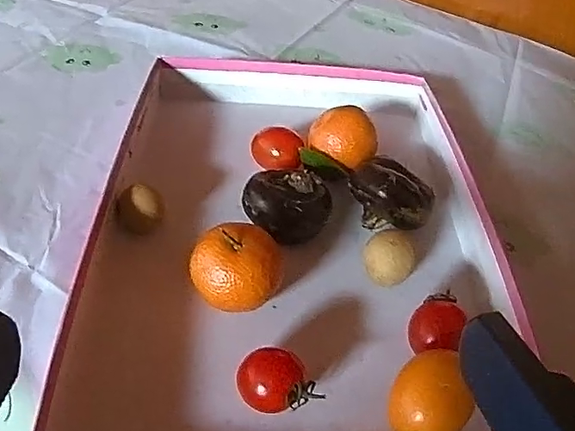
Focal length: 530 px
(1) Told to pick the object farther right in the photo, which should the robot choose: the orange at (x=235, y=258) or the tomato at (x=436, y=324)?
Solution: the tomato
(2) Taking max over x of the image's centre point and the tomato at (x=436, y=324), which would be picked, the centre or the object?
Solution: the object
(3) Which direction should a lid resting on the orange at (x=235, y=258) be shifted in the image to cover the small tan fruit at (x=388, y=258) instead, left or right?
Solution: right
